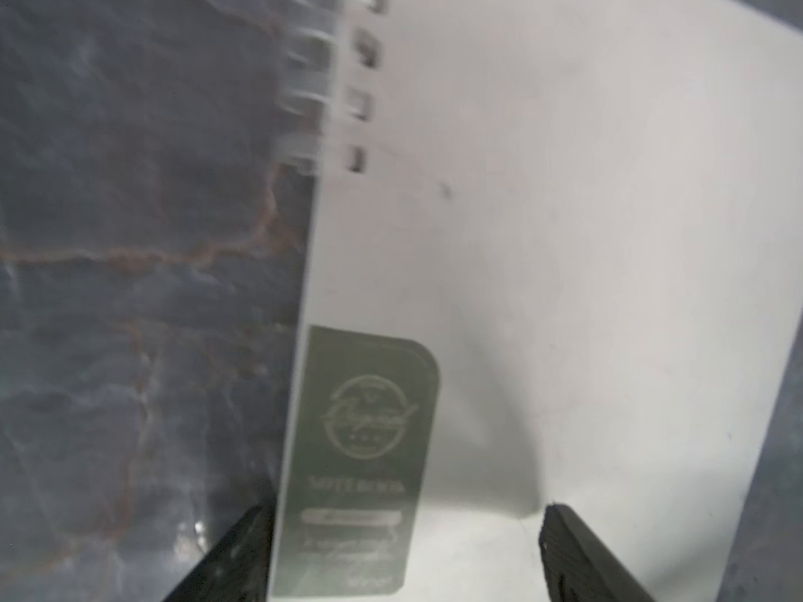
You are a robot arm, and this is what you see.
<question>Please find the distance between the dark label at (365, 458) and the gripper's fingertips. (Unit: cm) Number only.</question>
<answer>1.9</answer>
